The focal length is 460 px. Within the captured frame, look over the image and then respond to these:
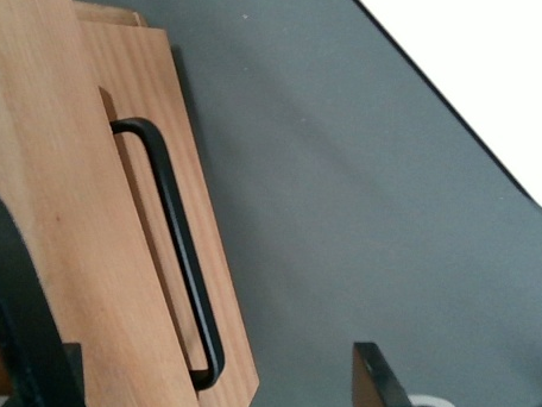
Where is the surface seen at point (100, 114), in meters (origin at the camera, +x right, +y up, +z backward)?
(-0.077, 0.040, -0.200)

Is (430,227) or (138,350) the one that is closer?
(138,350)

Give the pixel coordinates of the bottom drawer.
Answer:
(171, 264)

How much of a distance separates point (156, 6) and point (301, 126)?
0.147 meters

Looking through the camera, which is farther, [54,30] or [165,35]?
[165,35]

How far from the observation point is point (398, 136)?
333 mm

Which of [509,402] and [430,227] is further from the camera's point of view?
[509,402]

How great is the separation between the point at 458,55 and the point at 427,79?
2.3 cm

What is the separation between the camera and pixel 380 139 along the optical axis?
13.26 inches

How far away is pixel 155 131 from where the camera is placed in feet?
0.796

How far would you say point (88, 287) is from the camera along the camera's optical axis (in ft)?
0.591

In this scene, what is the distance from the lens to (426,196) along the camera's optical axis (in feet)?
1.119

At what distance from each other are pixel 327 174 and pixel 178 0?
6.87 inches

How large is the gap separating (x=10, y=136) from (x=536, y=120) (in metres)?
0.305

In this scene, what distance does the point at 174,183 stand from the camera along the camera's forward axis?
9.79 inches

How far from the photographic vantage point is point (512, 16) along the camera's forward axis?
0.291 metres

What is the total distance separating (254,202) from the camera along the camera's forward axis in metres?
0.377

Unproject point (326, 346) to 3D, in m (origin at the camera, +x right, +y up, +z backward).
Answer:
(0.047, -0.124, -0.403)
